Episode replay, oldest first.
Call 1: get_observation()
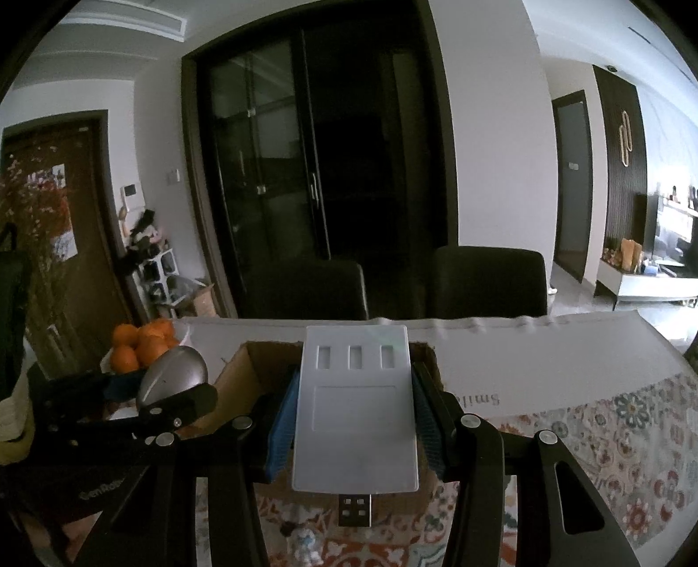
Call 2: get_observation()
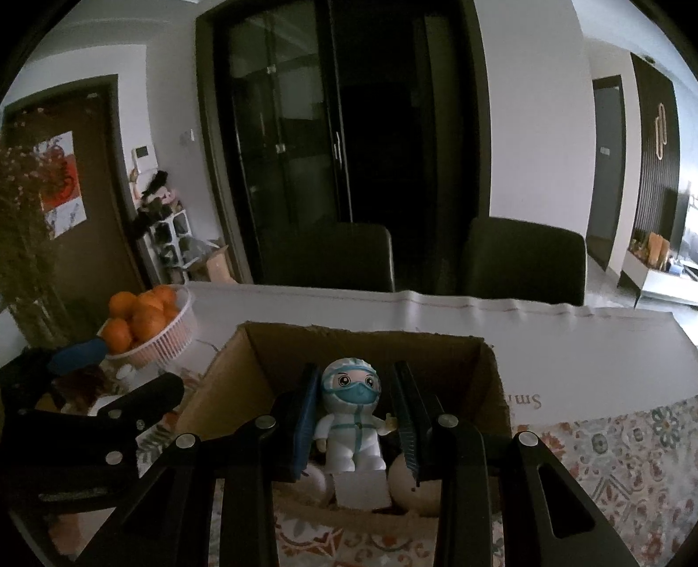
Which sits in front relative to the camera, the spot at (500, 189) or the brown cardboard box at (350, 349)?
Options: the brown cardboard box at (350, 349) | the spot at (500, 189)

the brown cardboard box at (350, 349)

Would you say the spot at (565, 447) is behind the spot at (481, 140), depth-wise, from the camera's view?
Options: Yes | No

No

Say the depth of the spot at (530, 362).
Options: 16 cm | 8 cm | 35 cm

35 cm

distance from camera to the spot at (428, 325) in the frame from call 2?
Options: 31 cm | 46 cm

46 cm

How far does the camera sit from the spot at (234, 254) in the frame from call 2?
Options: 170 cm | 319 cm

170 cm

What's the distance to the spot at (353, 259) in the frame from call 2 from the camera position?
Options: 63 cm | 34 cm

63 cm

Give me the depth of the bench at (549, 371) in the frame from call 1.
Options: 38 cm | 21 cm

38 cm

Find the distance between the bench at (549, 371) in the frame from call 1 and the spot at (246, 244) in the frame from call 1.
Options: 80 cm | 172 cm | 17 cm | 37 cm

172 cm

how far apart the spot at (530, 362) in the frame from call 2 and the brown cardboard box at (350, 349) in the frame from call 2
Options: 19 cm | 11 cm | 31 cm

31 cm

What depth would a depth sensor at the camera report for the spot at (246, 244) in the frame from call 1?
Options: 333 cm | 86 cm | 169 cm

169 cm

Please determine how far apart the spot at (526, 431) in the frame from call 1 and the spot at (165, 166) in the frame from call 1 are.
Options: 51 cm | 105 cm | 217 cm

217 cm

